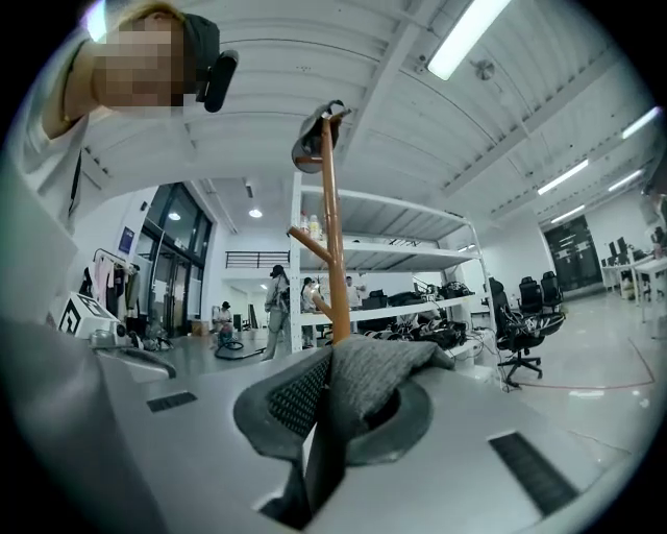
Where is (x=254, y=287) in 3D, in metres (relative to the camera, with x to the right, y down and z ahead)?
(-3.580, 0.886, 6.474)

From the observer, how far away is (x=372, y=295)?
3.310 metres

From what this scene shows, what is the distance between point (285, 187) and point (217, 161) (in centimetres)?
320.7

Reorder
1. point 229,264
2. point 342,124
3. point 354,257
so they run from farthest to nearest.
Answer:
point 229,264
point 342,124
point 354,257

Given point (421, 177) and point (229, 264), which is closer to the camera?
point (421, 177)

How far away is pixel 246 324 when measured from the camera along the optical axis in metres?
6.198

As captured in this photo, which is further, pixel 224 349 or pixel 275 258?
pixel 275 258

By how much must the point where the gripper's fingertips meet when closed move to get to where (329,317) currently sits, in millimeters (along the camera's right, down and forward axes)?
(-4, 43, 186)

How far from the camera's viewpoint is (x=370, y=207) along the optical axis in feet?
4.113

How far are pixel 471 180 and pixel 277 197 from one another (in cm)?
523.3

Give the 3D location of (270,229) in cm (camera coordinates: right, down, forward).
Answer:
(-289.4, -165.4, 656.7)

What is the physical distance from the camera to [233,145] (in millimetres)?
1393

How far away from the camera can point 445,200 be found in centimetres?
239.3

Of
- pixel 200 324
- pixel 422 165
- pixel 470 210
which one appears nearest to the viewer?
pixel 422 165

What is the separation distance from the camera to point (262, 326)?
6472mm

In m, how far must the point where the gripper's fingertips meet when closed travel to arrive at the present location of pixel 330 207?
0.274

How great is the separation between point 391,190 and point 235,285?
671.1 centimetres

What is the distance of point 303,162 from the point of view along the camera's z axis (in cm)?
39.3

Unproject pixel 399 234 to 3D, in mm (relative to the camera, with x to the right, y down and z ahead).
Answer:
(766, -398, 1791)

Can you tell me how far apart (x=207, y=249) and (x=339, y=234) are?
6.622m

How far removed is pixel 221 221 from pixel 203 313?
11.883 feet

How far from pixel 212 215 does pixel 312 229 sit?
19.970 feet

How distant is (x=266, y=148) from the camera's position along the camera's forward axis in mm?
1543

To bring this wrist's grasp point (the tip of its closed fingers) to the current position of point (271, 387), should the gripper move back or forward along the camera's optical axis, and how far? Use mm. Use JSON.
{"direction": "back", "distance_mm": 55}

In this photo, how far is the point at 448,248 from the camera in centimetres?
189.8

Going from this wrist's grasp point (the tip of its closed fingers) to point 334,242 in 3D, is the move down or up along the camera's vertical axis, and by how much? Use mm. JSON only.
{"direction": "up", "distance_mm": 100}

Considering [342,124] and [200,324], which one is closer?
[342,124]
